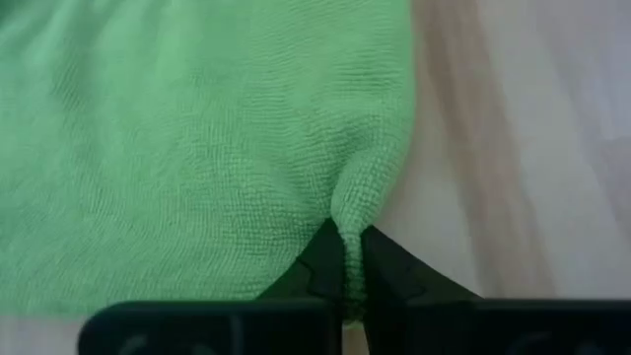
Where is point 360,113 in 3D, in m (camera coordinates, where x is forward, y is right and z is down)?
(0.110, 0.015, -0.023)

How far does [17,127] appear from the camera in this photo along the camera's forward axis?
0.462ft

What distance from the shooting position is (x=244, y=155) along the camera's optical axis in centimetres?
12.1

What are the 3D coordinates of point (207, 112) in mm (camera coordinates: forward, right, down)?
(129, -45, -27)

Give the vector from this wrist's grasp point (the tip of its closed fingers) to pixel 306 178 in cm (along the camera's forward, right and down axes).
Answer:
(0.5, -1.4, -2.0)

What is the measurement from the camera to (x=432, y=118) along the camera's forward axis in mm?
117

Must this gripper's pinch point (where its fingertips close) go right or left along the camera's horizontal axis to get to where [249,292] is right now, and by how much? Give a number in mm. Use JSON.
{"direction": "left", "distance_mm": 33}

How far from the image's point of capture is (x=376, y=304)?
7.5 cm

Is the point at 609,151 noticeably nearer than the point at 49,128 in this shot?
Yes

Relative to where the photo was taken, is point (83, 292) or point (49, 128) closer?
point (83, 292)

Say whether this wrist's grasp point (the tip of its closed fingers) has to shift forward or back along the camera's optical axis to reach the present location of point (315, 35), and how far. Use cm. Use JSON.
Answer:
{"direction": "forward", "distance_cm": 2.0}

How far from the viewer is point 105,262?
119 mm

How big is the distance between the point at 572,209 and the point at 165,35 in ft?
0.58

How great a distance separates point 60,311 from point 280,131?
0.10 metres

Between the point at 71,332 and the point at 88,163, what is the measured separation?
0.214 ft

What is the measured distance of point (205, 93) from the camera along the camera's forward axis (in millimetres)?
133

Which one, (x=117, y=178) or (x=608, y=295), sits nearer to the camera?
(x=608, y=295)

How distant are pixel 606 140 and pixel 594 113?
1.0 centimetres

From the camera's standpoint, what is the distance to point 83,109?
14.0cm

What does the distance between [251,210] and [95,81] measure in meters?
0.10

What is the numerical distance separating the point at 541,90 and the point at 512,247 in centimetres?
5.9

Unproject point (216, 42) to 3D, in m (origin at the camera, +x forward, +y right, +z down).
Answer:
(0.140, -0.045, -0.060)

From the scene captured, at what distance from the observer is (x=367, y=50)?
0.386ft

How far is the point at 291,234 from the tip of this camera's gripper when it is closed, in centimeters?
1.9

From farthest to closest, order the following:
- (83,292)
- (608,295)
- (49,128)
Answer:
1. (49,128)
2. (83,292)
3. (608,295)

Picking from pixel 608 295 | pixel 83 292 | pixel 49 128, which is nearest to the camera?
pixel 608 295

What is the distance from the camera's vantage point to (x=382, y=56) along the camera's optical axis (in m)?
0.12
